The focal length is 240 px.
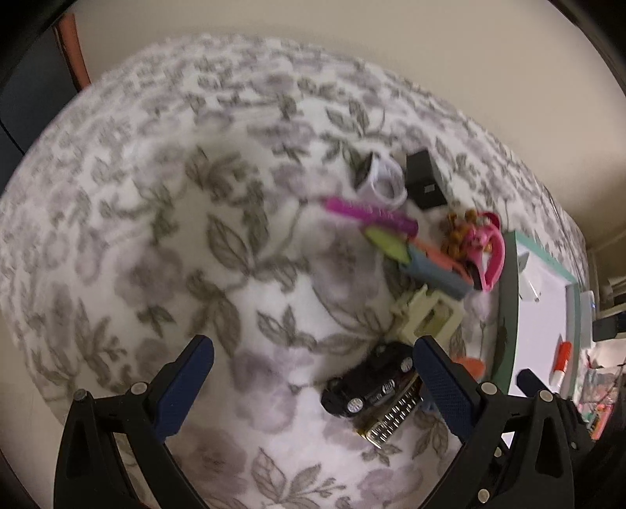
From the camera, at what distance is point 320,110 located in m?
0.246

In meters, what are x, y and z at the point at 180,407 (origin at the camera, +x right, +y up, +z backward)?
(-0.049, -0.052, -0.070)

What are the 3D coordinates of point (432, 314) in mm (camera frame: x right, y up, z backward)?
(96, -36, -173)

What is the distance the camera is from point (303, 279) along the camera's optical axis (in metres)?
0.183

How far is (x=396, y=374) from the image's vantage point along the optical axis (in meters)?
0.140

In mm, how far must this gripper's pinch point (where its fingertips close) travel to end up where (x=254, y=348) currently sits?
56

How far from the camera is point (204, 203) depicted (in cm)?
19.0

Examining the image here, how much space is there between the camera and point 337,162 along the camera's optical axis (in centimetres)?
22.2

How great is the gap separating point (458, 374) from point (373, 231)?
0.137 metres

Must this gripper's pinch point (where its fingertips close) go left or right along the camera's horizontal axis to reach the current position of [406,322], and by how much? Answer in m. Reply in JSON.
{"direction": "right", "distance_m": 0.070}

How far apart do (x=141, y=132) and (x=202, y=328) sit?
0.835 ft

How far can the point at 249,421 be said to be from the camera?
145 mm

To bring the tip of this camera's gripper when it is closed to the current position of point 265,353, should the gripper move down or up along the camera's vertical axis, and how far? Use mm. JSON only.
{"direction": "down", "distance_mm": 26}

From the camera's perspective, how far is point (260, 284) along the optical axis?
0.177 meters

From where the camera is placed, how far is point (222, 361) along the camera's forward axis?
0.156 m

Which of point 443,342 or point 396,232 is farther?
point 396,232

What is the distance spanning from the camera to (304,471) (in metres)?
0.137

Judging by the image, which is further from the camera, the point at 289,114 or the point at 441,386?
the point at 289,114

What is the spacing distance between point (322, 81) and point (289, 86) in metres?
0.054

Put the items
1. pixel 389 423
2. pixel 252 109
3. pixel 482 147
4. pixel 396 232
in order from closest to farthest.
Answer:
pixel 389 423
pixel 396 232
pixel 252 109
pixel 482 147

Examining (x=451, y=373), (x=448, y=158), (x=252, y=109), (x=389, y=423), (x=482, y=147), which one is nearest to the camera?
(x=451, y=373)

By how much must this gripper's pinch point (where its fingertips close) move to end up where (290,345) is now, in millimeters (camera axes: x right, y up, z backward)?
(-15, -20, -37)

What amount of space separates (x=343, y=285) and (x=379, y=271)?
34 millimetres

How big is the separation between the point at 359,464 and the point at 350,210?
0.694 ft

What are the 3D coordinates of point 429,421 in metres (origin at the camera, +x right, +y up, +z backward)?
(0.102, -0.133, -0.160)

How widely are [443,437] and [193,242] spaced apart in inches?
11.05
